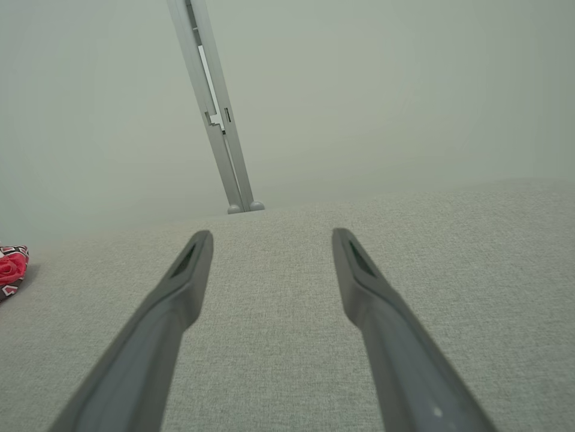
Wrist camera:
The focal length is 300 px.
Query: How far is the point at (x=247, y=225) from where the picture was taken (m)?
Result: 0.445 meters
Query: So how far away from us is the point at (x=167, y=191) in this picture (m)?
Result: 0.814 meters
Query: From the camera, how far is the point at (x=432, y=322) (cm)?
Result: 24.9 centimeters
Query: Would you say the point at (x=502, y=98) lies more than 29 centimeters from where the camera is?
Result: yes
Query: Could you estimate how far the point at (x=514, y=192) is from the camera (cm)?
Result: 41.5 centimeters
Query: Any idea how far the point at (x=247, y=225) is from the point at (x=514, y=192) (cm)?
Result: 36.9 centimeters
